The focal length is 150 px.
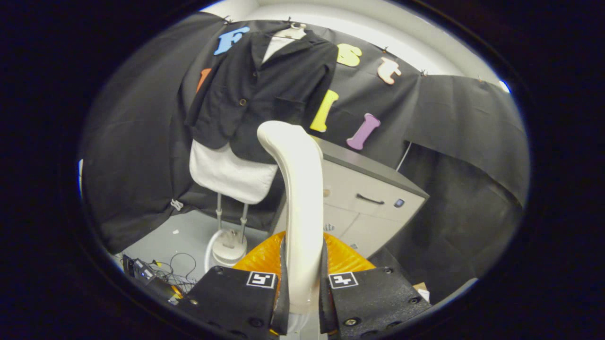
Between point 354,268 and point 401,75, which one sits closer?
point 354,268

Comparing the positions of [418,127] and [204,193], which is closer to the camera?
[418,127]

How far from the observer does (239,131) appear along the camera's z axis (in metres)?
0.437

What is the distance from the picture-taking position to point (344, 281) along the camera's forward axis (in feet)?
0.186

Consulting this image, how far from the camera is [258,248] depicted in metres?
0.099

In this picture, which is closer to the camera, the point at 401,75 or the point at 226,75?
the point at 226,75

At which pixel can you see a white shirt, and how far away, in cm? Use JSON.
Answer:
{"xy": [227, 172], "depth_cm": 47.1}

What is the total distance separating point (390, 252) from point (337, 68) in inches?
65.87

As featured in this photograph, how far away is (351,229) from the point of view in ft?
1.747

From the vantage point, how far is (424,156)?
87.1 cm

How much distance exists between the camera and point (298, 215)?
11.4 centimetres

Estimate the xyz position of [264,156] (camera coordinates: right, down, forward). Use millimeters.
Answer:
(-135, -56, 472)

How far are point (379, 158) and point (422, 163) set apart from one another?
0.352m

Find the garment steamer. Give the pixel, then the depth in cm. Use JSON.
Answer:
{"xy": [298, 189], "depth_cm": 12.2}

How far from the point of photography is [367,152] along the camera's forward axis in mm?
1045

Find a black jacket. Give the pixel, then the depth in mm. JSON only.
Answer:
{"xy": [257, 89], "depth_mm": 399}

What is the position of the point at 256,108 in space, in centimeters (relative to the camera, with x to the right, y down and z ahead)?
(-15.8, -22.7, 42.1)

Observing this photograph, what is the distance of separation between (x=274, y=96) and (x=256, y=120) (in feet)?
0.345

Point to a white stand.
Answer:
(230, 245)

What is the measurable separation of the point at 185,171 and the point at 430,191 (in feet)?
6.154

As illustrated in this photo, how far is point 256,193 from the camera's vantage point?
50.7 cm
